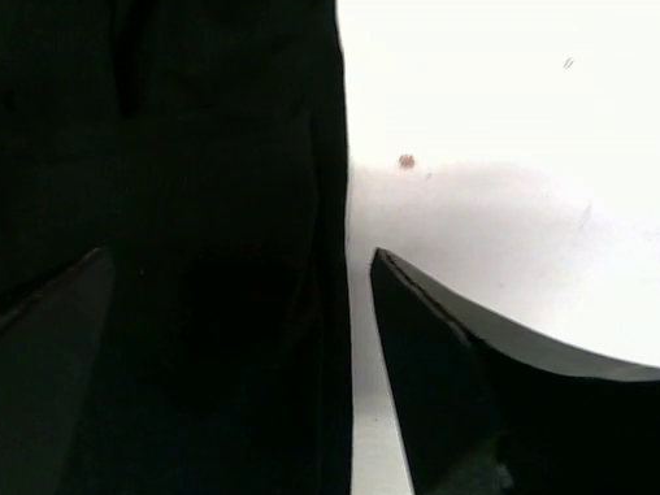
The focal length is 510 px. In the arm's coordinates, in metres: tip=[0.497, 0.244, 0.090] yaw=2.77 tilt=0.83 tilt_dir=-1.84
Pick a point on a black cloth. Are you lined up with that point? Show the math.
Black cloth: pixel (92, 66)
Going straight down, the gripper lands at: (264, 235)
Error right in the image ≈ -0.071 m
Error up in the image ≈ 0.069 m
Image right, in the arm's axes = (cos(yaw), sin(yaw)) = (cos(2.77), sin(2.77)) = (-0.932, 0.363)
Image up, in the arm's axes = (-sin(yaw), cos(yaw)) = (-0.363, -0.932)
Move = error right * image right + error up * image up = -0.071 * (-0.932, 0.363) + 0.069 * (-0.363, -0.932) = (0.041, -0.090) m
Goal = tip + move = (0.497, 0.244) + (0.041, -0.090) = (0.538, 0.154) m
Length of the move = sqrt(0.041^2 + (-0.090)^2) = 0.099 m
Lined up (within 0.02 m)? 0.099 >= 0.02, so no
